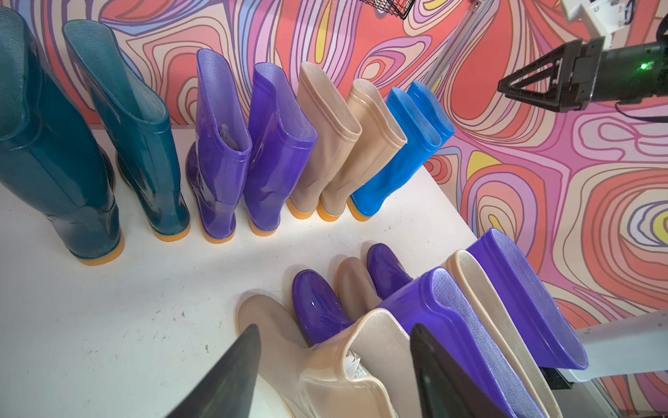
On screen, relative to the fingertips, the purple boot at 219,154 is higher.
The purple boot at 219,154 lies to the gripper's left.
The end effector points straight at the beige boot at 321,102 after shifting 0.021 meters to the left and 0.058 meters up.
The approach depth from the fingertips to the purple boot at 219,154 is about 0.194 meters.
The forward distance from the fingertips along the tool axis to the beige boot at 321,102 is 0.324 meters.
